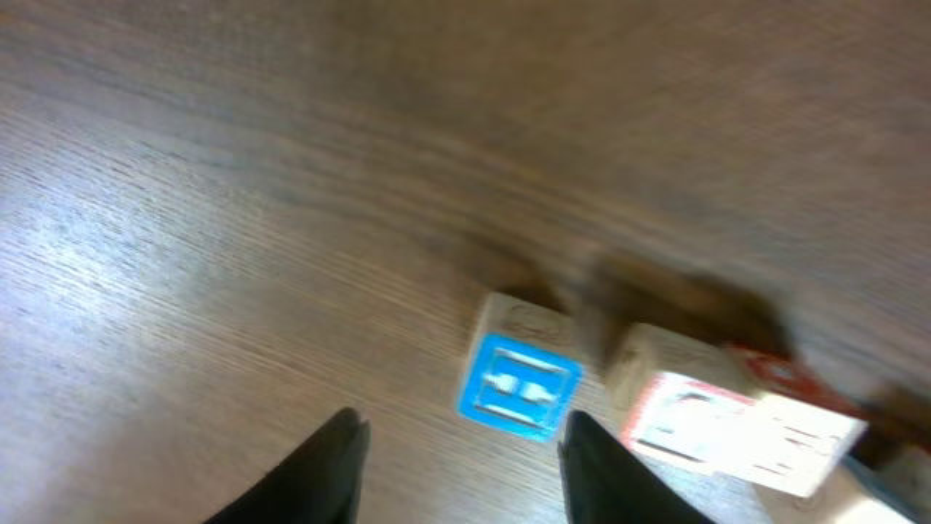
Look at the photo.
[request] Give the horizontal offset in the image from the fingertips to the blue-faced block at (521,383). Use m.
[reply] right: 0.017 m
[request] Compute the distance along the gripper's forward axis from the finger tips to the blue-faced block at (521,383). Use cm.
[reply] approximately 3.5 cm
